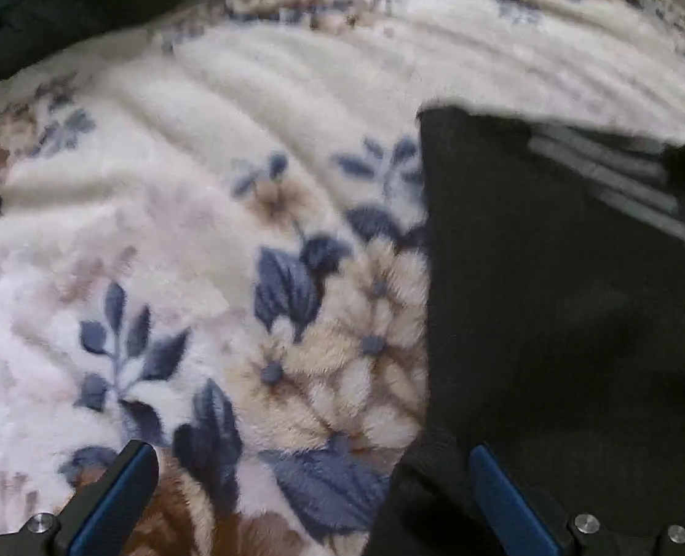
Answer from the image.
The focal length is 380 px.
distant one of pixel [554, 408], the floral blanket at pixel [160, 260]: The floral blanket at pixel [160, 260].
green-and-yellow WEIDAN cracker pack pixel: Not in frame.
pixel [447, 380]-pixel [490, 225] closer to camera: Pixel [447, 380].
